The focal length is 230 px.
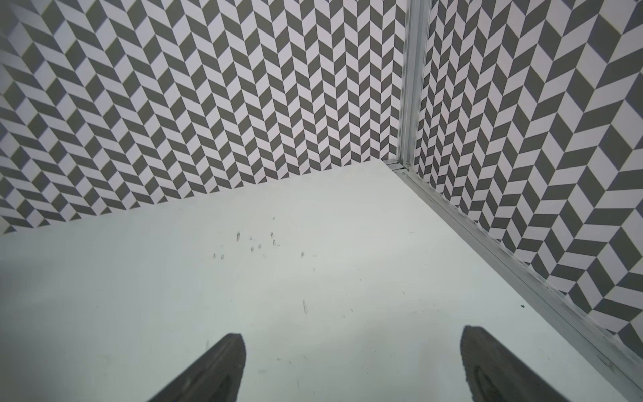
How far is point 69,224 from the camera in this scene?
0.401m

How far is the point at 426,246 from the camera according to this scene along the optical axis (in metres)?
0.296

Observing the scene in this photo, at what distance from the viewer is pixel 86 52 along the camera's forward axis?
0.331 m

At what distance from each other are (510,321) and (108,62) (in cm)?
61.0

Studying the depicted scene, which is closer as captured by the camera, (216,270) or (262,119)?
(216,270)

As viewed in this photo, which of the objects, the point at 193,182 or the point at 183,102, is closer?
the point at 183,102

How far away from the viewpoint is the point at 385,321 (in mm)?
223

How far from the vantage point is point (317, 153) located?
0.501 metres

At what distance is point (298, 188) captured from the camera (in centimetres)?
43.5

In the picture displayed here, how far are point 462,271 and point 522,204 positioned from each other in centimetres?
12.8

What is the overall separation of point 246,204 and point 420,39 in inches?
16.54

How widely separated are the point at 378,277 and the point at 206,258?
0.230m

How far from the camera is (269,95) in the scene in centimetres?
42.2

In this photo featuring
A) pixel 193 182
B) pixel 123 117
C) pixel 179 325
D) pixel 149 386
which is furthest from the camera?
pixel 193 182

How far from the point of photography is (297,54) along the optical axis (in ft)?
1.305

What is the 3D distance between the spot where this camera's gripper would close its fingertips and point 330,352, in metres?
0.130

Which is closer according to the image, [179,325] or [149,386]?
[149,386]

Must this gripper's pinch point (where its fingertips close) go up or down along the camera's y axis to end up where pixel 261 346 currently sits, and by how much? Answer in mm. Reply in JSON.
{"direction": "down", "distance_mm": 73}

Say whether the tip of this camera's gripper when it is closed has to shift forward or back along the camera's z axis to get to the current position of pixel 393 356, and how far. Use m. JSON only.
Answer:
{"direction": "forward", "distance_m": 0.103}

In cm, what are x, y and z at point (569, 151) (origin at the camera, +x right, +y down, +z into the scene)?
(25.2, -5.4, 23.6)

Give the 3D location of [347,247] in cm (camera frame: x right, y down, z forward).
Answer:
(2.5, 5.2, 30.7)

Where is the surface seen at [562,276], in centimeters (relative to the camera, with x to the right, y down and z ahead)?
(27.6, 7.7, 26.6)

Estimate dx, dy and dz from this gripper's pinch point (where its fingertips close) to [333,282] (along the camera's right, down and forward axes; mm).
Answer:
(4, 33, 170)

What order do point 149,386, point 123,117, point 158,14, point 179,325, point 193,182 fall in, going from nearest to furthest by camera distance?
point 149,386
point 179,325
point 158,14
point 123,117
point 193,182

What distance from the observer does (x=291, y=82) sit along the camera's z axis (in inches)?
16.48

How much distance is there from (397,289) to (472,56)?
1.058 feet

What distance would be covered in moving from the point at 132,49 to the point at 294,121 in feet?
0.868
